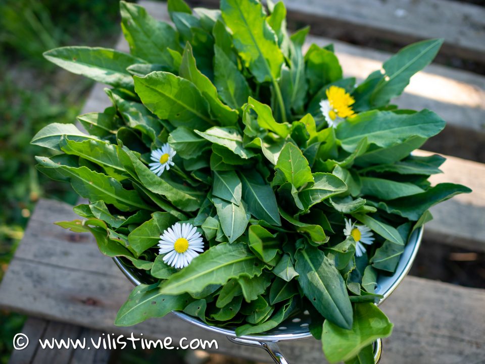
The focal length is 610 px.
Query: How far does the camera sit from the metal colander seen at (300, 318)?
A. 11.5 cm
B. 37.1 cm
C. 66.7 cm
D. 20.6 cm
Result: B
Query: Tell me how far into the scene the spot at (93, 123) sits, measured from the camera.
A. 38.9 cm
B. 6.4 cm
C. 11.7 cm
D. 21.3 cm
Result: A
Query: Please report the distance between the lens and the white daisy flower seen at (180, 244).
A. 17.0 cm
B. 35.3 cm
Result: B
